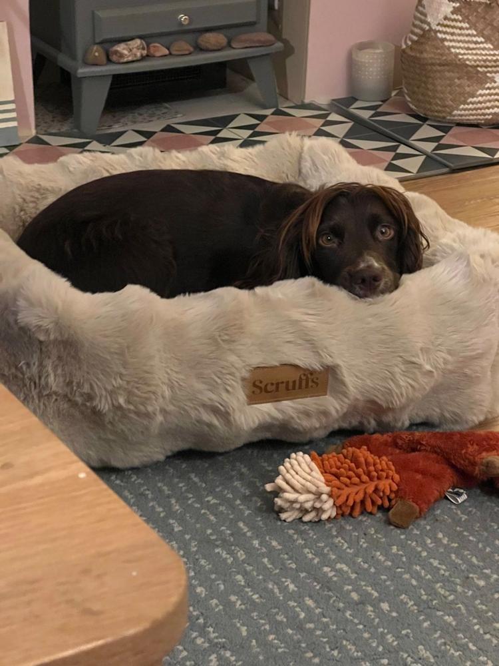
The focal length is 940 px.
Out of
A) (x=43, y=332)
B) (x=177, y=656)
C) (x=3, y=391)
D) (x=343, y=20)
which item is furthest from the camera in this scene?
(x=343, y=20)

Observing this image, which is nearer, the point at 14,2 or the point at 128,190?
the point at 128,190

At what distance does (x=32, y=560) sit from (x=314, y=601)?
3.34ft

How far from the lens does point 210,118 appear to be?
137 inches

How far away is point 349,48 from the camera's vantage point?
3721 millimetres

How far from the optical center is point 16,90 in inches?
124

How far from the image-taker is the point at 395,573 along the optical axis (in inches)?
54.1

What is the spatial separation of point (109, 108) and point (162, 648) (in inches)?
133

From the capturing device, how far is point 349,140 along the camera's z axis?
3.29 meters

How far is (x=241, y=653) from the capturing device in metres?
1.21

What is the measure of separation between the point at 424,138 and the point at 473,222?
0.81 meters

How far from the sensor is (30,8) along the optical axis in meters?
3.47

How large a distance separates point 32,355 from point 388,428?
65 cm

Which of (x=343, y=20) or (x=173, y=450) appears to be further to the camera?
(x=343, y=20)

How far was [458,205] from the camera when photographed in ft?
8.98

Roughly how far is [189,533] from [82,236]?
0.62 m

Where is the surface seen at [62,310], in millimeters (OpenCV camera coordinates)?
(-289, -34, 1456)

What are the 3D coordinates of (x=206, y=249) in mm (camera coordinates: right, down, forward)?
(-84, -162, 1832)

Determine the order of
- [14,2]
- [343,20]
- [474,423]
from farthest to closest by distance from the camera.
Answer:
[343,20] > [14,2] > [474,423]

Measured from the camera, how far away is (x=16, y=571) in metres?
0.34

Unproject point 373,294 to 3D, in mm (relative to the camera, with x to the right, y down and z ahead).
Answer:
(215, -67, 1630)

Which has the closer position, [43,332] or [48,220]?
[43,332]

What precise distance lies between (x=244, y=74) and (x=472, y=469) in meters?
2.83
